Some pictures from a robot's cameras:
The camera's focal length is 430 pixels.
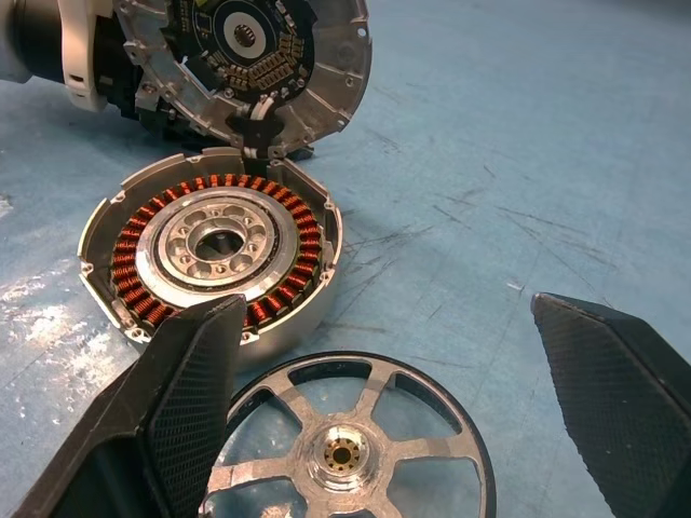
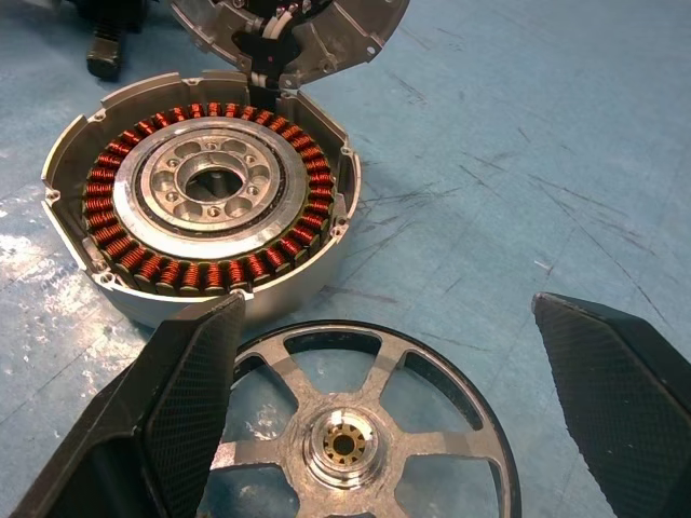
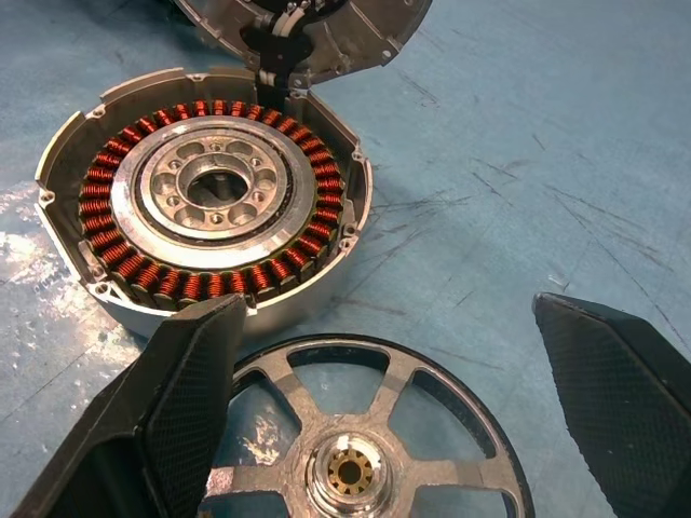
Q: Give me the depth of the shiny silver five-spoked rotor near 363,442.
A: From the lens, the shiny silver five-spoked rotor near 363,442 is about 9.7 centimetres away.
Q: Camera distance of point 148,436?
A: Point 148,436 is at a depth of 5.7 centimetres.
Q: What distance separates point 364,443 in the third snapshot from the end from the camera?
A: The camera is separated from point 364,443 in the third snapshot from the end by 12.0 centimetres.
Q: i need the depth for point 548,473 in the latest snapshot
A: The camera is separated from point 548,473 in the latest snapshot by 12.5 centimetres.
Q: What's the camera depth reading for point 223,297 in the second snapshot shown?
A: Seen from the camera, point 223,297 in the second snapshot shown lies at a depth of 9.2 centimetres.
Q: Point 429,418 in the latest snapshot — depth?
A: Along the camera's viewing axis, point 429,418 in the latest snapshot is 12.7 centimetres out.
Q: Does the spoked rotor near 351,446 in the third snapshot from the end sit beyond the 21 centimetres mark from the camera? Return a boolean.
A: False
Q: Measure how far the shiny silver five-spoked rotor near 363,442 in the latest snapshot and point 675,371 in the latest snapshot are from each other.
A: The shiny silver five-spoked rotor near 363,442 in the latest snapshot and point 675,371 in the latest snapshot sit about 6.1 centimetres from each other.
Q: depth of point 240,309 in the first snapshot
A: Point 240,309 in the first snapshot sits 9.7 centimetres from the camera.
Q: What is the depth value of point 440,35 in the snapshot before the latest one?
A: From the lens, point 440,35 in the snapshot before the latest one is about 24.4 centimetres away.
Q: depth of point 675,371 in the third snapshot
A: The z-distance from the camera to point 675,371 in the third snapshot is 6.3 centimetres.
